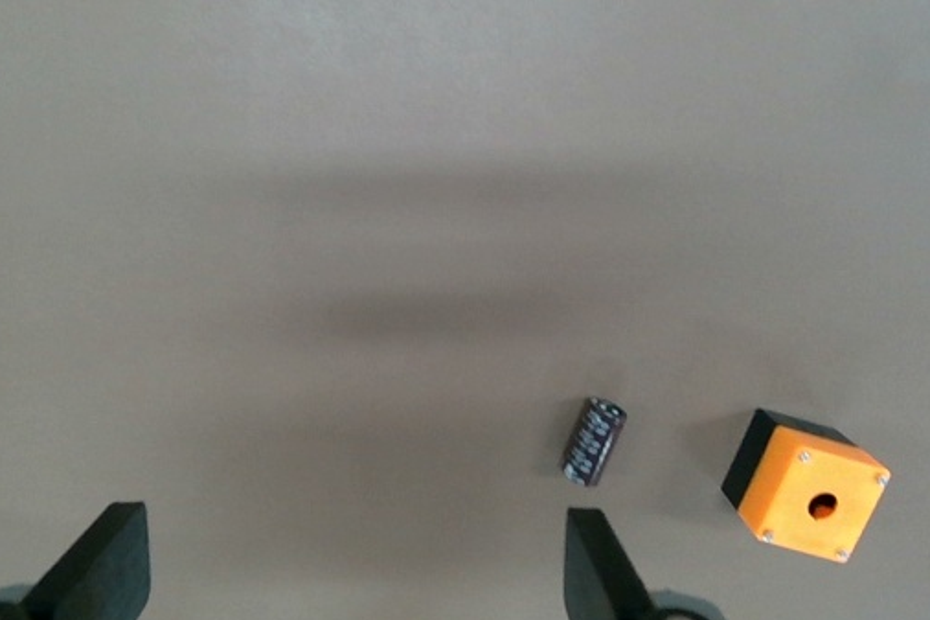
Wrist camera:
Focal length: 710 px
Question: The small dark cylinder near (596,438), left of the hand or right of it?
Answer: right

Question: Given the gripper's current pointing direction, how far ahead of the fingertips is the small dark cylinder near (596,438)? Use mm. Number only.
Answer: 354

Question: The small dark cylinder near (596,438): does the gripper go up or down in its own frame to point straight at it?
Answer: down

